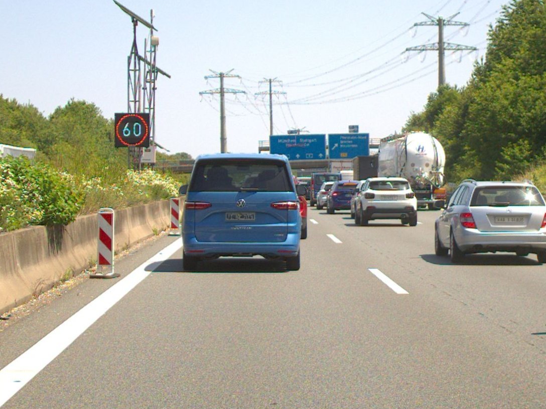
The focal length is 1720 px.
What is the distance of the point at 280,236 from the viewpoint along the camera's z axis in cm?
2671

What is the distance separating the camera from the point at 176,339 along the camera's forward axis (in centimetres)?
1567

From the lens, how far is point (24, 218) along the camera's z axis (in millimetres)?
20788

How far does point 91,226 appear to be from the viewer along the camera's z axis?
27764mm

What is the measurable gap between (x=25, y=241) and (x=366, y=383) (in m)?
8.65

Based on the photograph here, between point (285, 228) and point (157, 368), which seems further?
point (285, 228)

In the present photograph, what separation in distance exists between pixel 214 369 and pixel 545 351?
10.5 ft

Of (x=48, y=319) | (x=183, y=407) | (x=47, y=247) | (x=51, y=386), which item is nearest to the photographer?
(x=183, y=407)

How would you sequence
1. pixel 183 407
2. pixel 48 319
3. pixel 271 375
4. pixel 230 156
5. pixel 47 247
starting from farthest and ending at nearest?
pixel 230 156
pixel 47 247
pixel 48 319
pixel 271 375
pixel 183 407

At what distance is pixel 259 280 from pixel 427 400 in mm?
12975

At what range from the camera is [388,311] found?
18.9 meters

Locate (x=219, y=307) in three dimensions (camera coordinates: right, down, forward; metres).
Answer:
(-0.60, 1.16, 19.53)

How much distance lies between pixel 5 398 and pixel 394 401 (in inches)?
102

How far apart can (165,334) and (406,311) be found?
386 cm

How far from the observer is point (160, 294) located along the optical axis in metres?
21.2

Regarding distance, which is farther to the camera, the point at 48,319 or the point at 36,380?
the point at 48,319

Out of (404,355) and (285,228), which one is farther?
(285,228)

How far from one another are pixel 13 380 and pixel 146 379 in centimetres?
97

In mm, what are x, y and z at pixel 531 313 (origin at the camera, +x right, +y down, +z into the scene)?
(2848, 1188, 18918)

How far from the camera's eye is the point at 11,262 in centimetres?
1916

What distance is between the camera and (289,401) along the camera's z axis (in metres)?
11.6

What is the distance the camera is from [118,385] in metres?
12.4

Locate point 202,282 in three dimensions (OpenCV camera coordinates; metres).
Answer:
(-0.99, 1.09, 24.23)
